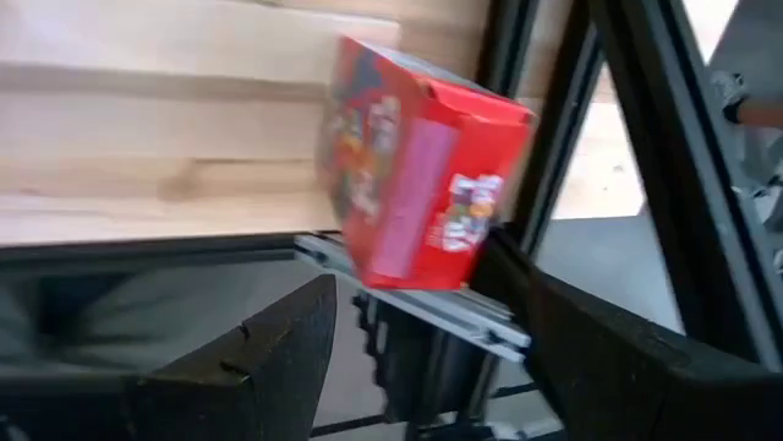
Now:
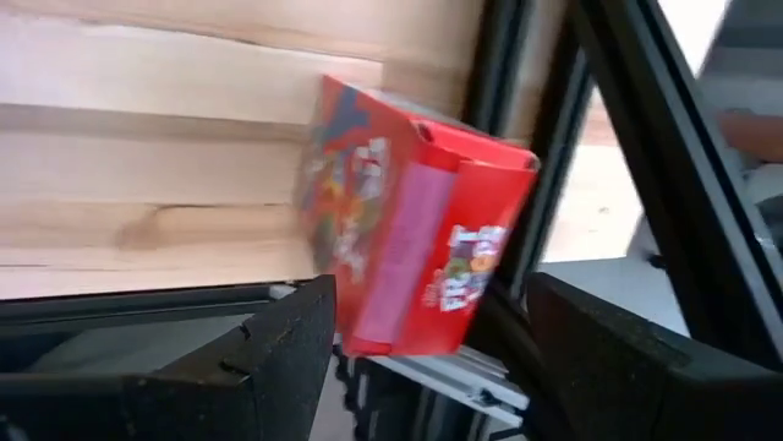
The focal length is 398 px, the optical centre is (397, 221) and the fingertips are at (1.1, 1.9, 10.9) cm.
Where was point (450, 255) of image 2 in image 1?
[452, 200]
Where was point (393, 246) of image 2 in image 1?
[401, 194]
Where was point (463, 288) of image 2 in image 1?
[464, 231]
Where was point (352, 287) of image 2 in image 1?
[368, 230]
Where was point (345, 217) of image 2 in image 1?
[361, 169]
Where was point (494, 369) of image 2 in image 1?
[499, 311]
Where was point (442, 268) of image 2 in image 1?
[444, 212]
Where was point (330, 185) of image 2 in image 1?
[349, 140]
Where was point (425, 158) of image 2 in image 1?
[430, 115]
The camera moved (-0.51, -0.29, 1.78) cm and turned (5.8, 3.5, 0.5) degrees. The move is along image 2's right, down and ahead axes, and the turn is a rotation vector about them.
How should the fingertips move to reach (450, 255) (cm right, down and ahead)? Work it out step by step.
Same point in image 1: (452, 200)
Lens distortion: small
Without the rotation = (452, 200) rotated by (-5.8, -3.5, -0.5) degrees = (427, 240)
Disparity in x = 427 - 450 = -23 px
Pixels from centre = 427 - 397 = 30 px
Depth = (focal length × move right - pixels from centre × move ahead) / disparity = (398 × (-0.51) - 30 × 1.78) / (-23) = (-202.98 - 53.4) / (-23) = -256.38 / (-23) = 11.1 cm
Right of the camera = (x - centre x) × depth / focal length = (450 - 397) × 11.1 / 398 = 1.5 cm
Down from the camera = (y - centre y) × depth / focal length = (255 - 221) × 11.1 / 398 = 0.9 cm
From the fingertips = (right, down, depth) - fingertips = (1.5, 0.9, 11.1) - (1.1, 1.9, 10.9) = (0.4, -1.0, 0.2) cm
Between the fingers? yes
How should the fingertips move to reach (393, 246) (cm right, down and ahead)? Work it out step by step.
Same point in image 1: (401, 194)
Lens distortion: small
Without the rotation = (401, 194) rotated by (-5.8, -3.5, -0.5) degrees = (377, 234)
Disparity in x = 377 - 393 = -16 px
Pixels from centre = 377 - 397 = -20 px
Depth = (focal length × move right - pixels from centre × move ahead) / disparity = (398 × (-0.51) - (-20) × 1.78) / (-16) = (-202.98 - (-35.6)) / (-16) = -167.38 / (-16) = 10.5 cm
Right of the camera = (x - centre x) × depth / focal length = (393 - 397) × 10.5 / 398 = -0.1 cm
Down from the camera = (y - centre y) × depth / focal length = (246 - 221) × 10.5 / 398 = 0.7 cm
From the fingertips = (right, down, depth) - fingertips = (-0.1, 0.7, 10.5) - (1.1, 1.9, 10.9) = (-1.2, -1.2, -0.4) cm
Between the fingers? maybe
